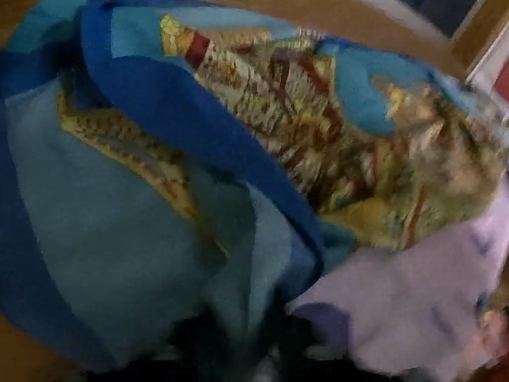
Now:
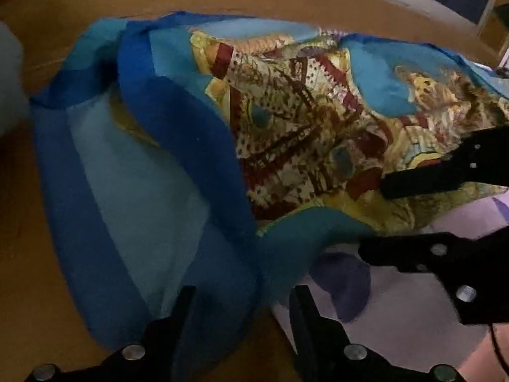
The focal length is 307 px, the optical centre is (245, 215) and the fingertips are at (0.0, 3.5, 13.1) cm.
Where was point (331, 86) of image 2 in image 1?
[312, 96]
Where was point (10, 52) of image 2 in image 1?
out of view
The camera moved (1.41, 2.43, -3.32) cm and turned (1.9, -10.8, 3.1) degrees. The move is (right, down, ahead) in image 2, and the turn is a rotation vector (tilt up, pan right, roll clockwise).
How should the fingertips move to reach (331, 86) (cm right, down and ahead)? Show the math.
In image 1: (312, 96)
Lens distortion: too large to triangulate
Depth by eye ≈ 26.9 cm
Right of the camera ≈ 8.3 cm
Down from the camera ≈ -12.5 cm
From the fingertips = (right, down, depth) - fingertips = (8.3, -12.5, 26.9) - (0.0, 3.5, 13.1) = (8.3, -16.0, 13.8) cm
If I closed now, would that point be between the fingertips? no
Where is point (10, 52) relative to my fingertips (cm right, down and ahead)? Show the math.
In image 1: out of view, so can't triangulate
Depth by eye ≈ 11.8 cm
Right of the camera ≈ -13.5 cm
Down from the camera ≈ -9.4 cm
From the fingertips = (right, down, depth) - fingertips = (-13.5, -9.4, 11.8) - (0.0, 3.5, 13.1) = (-13.5, -12.9, -1.3) cm
If I closed now, would that point be between the fingertips? no
